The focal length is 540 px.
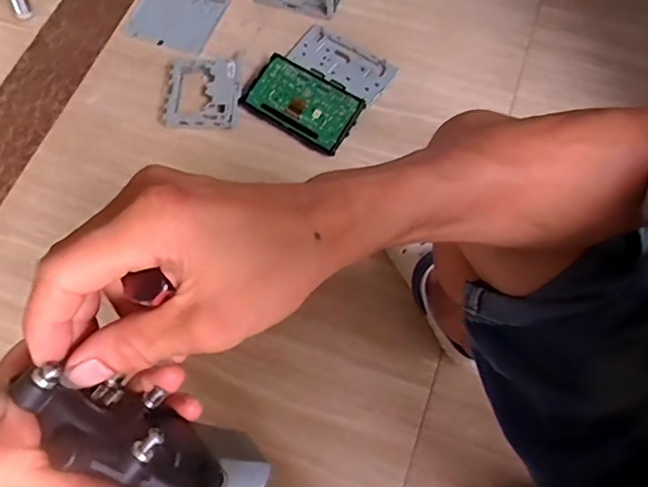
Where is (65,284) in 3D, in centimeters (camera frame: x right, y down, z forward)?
(-9.5, 1.5, 19.8)

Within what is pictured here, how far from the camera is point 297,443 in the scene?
769 mm

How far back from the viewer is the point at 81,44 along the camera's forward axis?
105.8cm

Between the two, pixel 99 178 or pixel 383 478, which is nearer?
pixel 383 478

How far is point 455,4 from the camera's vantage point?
3.341 ft

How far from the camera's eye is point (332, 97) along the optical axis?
3.107 feet

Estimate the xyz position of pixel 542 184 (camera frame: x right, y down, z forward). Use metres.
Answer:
(0.120, -0.032, 0.293)

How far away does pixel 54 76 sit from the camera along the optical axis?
40.42 inches

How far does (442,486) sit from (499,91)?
674 millimetres

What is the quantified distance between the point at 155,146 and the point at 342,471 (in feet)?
2.05

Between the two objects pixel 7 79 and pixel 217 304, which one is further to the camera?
pixel 7 79

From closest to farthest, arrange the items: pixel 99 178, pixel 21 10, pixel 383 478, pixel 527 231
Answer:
pixel 527 231
pixel 383 478
pixel 99 178
pixel 21 10

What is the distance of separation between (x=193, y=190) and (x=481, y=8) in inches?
38.66

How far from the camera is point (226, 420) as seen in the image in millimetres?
784

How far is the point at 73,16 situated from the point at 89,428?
1.09 m

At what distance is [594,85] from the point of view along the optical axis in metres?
0.98

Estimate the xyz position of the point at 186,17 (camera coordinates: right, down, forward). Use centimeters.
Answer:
(-27.0, -44.3, 105.4)

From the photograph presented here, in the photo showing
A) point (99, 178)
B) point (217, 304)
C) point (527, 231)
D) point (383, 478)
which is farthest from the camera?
point (99, 178)

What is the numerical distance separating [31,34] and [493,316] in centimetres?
105.1

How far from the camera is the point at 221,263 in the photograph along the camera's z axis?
0.21 meters

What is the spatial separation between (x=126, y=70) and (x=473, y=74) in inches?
25.80

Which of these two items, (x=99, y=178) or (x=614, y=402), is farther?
(x=99, y=178)

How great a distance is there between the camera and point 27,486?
7.55 inches
